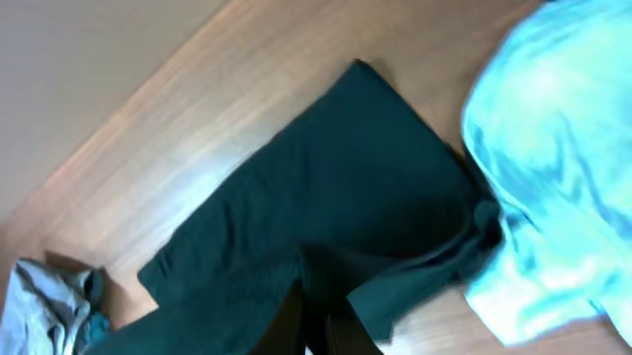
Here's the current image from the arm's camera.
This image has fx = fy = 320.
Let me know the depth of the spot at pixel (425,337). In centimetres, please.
around 36.6 cm
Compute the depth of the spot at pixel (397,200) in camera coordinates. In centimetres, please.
around 37.5 cm
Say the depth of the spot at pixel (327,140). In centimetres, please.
around 41.1 cm
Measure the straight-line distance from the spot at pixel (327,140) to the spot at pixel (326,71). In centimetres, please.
around 8.9 cm
